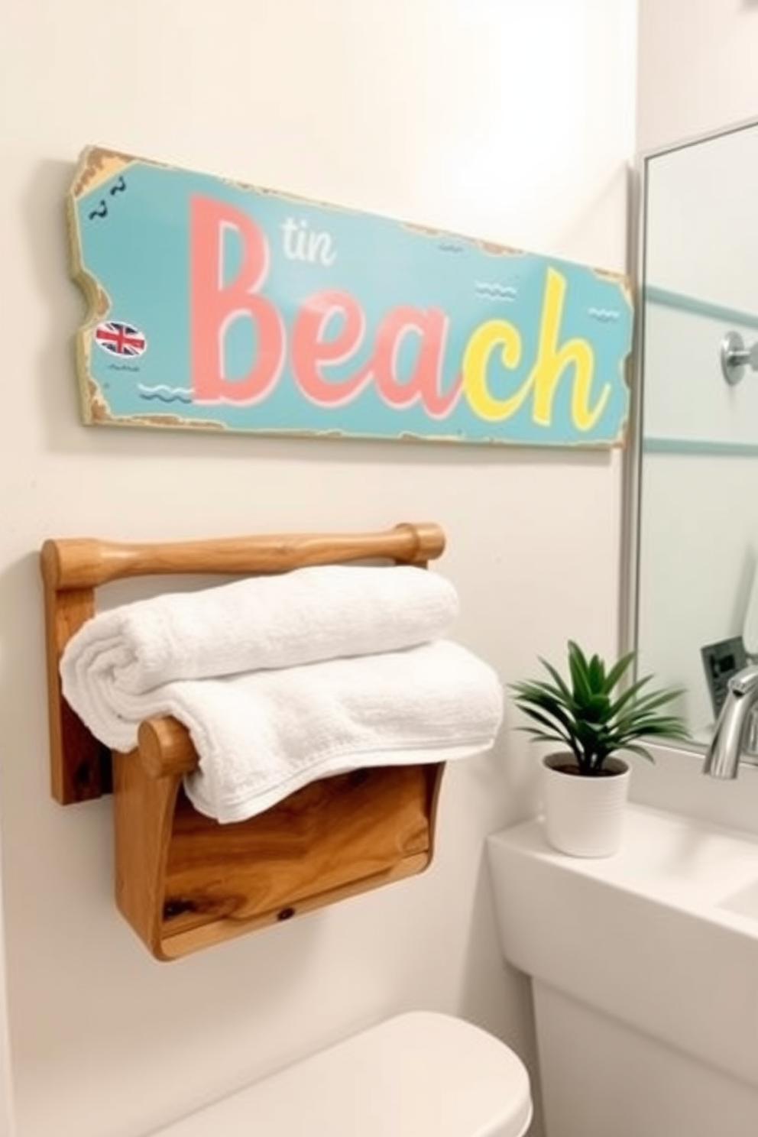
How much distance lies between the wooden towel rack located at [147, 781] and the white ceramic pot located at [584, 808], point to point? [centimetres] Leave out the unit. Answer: 45
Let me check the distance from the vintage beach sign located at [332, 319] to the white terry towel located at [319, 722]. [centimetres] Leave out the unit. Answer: 35
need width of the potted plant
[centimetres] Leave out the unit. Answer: 15
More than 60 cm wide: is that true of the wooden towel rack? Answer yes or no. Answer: no
